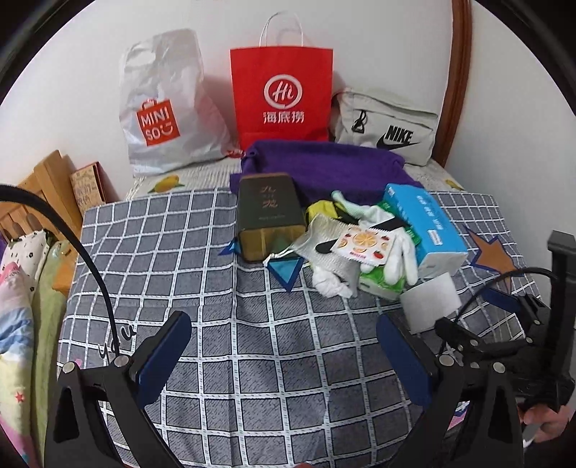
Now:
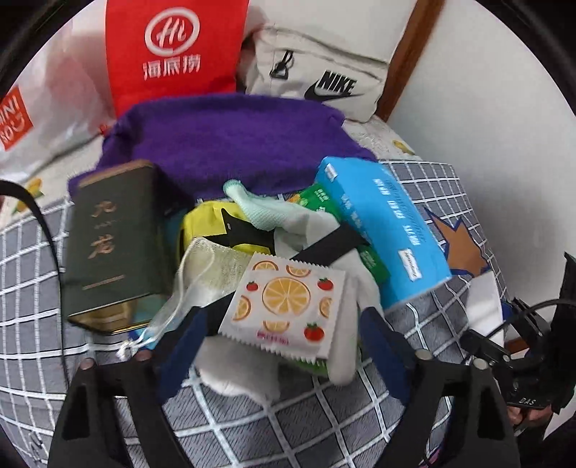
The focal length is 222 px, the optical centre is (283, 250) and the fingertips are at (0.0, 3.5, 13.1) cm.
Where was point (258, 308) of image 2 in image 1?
[350, 243]
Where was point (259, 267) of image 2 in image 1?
[352, 229]
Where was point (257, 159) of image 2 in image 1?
[346, 185]
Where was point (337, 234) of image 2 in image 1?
[393, 220]
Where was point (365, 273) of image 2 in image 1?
[406, 235]
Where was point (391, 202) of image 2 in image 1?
[426, 207]
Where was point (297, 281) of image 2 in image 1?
[371, 235]
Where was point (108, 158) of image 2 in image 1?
[248, 170]
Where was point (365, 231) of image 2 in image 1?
[409, 220]
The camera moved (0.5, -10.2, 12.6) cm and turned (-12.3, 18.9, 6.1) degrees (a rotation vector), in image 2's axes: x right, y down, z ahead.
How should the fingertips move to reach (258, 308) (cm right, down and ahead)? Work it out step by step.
Same point in image 1: (350, 243)
Lens distortion: small
With the camera's turn undone = (350, 243) rotated by (12.3, -18.9, -6.1) degrees = (272, 192)
Shift in y = 192 - 308 = -116 px
Pixels from centre = 192 - 250 = -58 px
Depth = (focal length * move down - pixels from centre * move ahead) / shift = (222 * (-10.2) - (-58) * 12.6) / (-116) = (-2264.4 - (-730.8)) / (-116) = -1533.6 / (-116) = 13.2 cm
Right of the camera ~ -1.6 cm
Down from the camera ~ 3.6 cm
Offset = (right, down, depth) - fingertips = (-1.6, 3.6, 13.2) - (0.0, 3.5, 13.1) = (-1.6, 0.1, 0.1) cm
Between the fingers? yes
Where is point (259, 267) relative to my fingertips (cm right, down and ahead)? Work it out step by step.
Same point in image 1: (352, 229)
Lens distortion: small
With the camera's turn undone = (352, 229) rotated by (12.3, -18.9, -6.1) degrees = (273, 177)
Shift in y = 177 - 267 = -90 px
Pixels from centre = 177 - 250 = -73 px
Depth = (focal length * move down - pixels from centre * move ahead) / shift = (222 * (-10.2) - (-73) * 12.6) / (-90) = (-2264.4 - (-919.8)) / (-90) = -1344.6 / (-90) = 14.9 cm
Right of the camera = (x - centre x) * depth / focal length = (259 - 283) * 14.9 / 222 = -1.6 cm
Down from the camera = (y - centre y) * depth / focal length = (267 - 250) * 14.9 / 222 = 1.1 cm
Offset = (right, down, depth) - fingertips = (-1.6, 1.1, 14.9) - (0.0, 3.5, 13.1) = (-1.6, -2.4, 1.8) cm
Between the fingers? no
